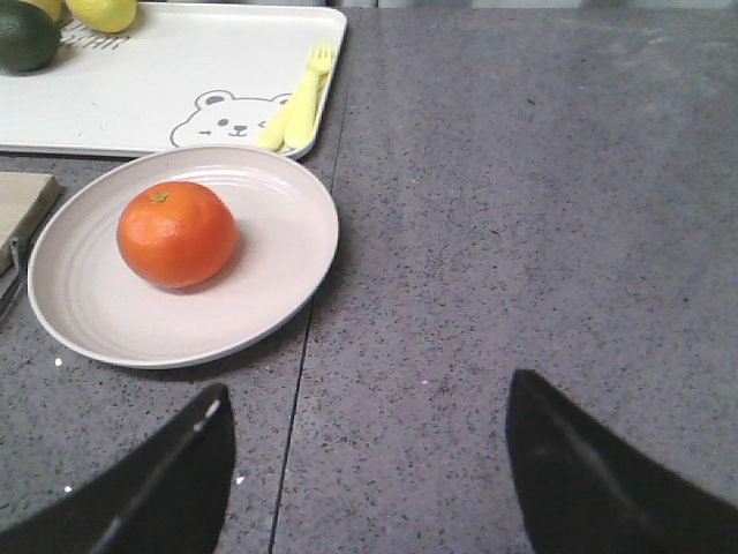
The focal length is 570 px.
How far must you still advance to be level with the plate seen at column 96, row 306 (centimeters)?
About 24 centimeters.
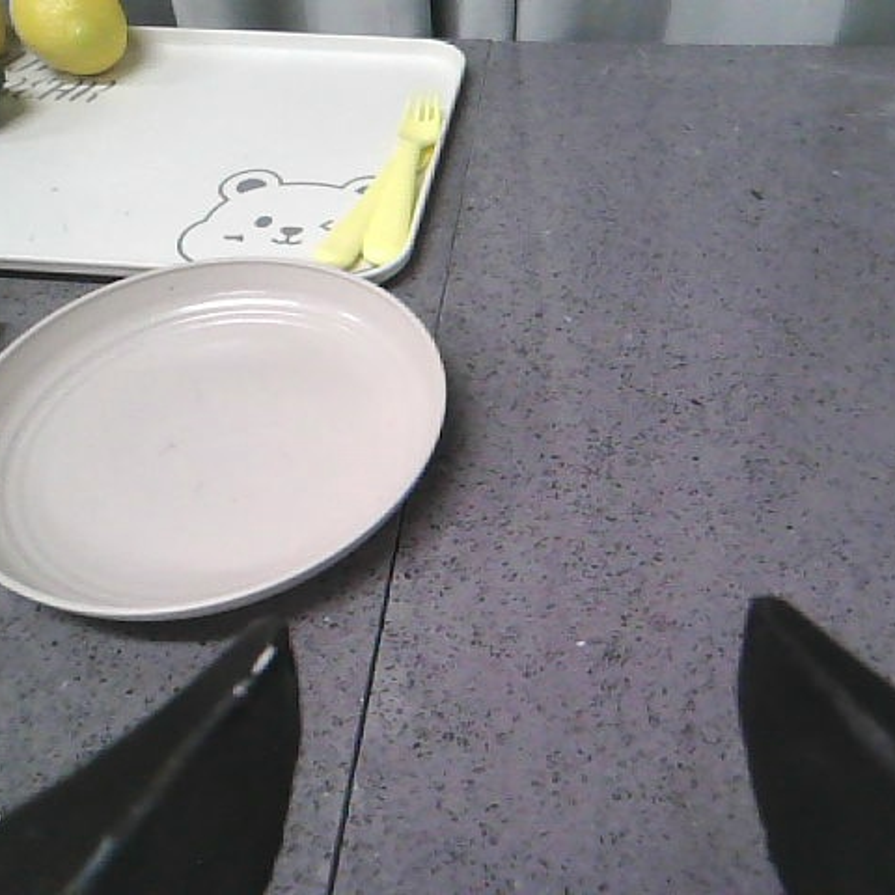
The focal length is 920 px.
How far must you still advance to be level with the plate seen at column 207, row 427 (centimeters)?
About 28 centimeters.
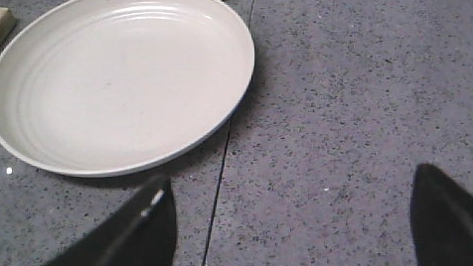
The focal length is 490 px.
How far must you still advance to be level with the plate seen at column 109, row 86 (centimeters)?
About 27 centimeters.
